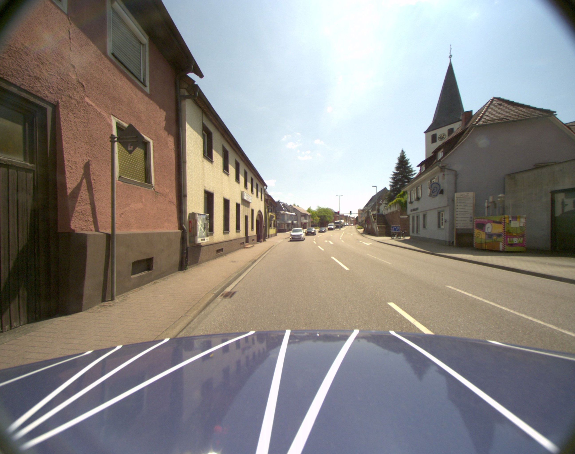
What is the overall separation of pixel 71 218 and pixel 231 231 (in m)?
7.97

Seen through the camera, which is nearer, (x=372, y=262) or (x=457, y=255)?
(x=372, y=262)

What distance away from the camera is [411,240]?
1916 cm

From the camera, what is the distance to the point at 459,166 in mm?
13315

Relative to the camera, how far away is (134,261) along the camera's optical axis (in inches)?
173

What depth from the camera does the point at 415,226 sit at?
21.8 metres

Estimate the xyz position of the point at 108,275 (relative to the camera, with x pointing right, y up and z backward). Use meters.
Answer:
(-3.29, -0.84, -3.68)

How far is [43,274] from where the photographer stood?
3.01m

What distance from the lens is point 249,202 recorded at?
49.0ft

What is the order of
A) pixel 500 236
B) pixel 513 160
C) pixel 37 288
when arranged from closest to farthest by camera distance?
pixel 37 288 → pixel 500 236 → pixel 513 160

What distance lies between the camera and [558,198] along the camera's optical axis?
10.2 meters

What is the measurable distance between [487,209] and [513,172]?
2.57 metres

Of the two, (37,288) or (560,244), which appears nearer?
(37,288)

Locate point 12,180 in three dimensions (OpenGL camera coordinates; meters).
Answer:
(-3.75, 0.66, -2.74)

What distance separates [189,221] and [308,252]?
7776mm

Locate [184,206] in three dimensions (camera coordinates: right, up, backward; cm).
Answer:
(-334, 73, -646)

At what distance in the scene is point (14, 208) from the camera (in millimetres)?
2749

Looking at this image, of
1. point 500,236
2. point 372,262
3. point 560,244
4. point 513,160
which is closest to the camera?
point 372,262

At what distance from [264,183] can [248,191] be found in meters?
5.59

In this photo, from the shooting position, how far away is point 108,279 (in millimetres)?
3706

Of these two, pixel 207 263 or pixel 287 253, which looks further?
pixel 287 253

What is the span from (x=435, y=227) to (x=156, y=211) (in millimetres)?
18448

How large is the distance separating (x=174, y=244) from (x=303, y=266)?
185 inches
